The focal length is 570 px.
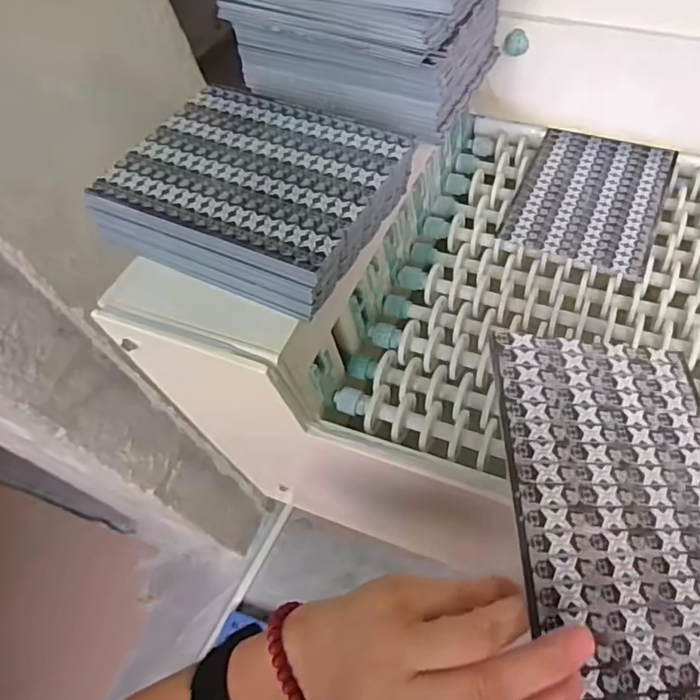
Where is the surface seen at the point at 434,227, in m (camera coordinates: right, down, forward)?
(0.091, -0.129, 0.580)

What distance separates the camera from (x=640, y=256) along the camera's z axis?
48.9cm

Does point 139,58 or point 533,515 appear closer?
point 533,515

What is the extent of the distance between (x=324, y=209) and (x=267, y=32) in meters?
0.209

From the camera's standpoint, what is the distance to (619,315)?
1.591 feet

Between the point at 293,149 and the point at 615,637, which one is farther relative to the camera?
the point at 293,149

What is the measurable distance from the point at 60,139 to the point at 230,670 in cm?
57.2

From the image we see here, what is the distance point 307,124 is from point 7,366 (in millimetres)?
468

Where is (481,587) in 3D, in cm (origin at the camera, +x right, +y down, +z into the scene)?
(6.3, 11.0, 26.5)

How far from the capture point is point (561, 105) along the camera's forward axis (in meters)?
0.579

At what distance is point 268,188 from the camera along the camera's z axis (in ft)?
1.333

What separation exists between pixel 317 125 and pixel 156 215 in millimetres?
136

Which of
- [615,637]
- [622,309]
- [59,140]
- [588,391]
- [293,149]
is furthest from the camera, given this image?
[59,140]

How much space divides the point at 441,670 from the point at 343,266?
259mm

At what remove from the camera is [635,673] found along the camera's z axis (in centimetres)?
24.7

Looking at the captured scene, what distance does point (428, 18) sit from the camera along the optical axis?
395mm

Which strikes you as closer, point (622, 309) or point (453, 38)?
point (453, 38)

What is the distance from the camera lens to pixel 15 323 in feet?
2.291

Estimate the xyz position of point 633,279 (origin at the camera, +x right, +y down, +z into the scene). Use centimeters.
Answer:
(26.2, -6.5, 48.2)

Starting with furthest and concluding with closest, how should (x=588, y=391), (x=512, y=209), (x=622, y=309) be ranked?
1. (x=512, y=209)
2. (x=622, y=309)
3. (x=588, y=391)

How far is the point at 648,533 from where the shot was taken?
11.06 inches

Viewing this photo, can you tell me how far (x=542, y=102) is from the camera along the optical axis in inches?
22.86

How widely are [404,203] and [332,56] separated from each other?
137 mm
